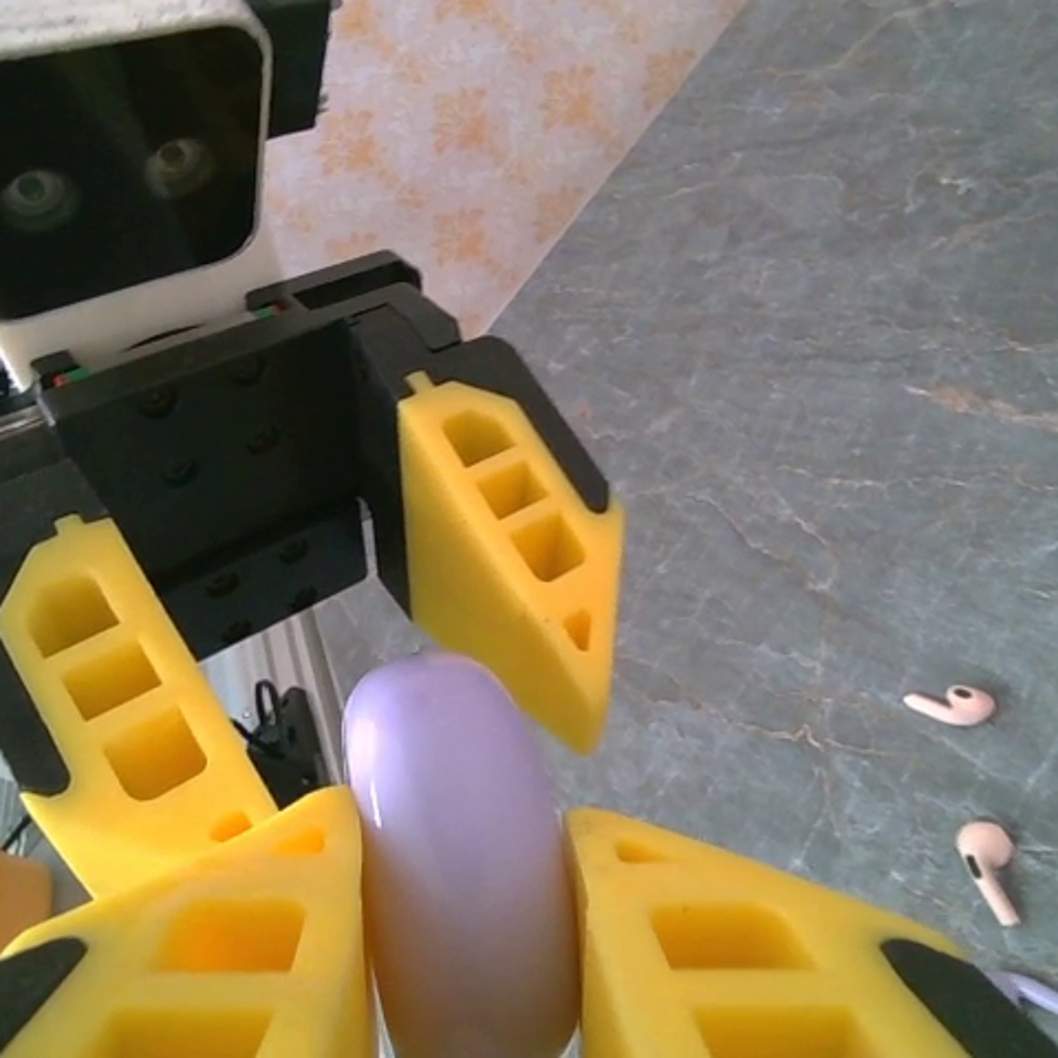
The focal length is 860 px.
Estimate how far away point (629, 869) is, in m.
0.07
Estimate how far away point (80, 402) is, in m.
0.14
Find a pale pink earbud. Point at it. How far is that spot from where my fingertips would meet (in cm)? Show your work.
Where the fingertips would meet: at (483, 845), depth ≈ 9.3 cm
Pale pink earbud: at (968, 706), depth ≈ 31.5 cm
Ahead = object depth − fingertip depth = 31.5 − 9.3 = 22.2 cm
Right of the fingertips ≈ 17.9 cm
Down from the fingertips ≈ 3.3 cm
Distance = √(ahead² + right² + down²) = √(22.2² + 17.9² + 3.3²) = 28.7 cm
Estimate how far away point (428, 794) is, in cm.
8.1
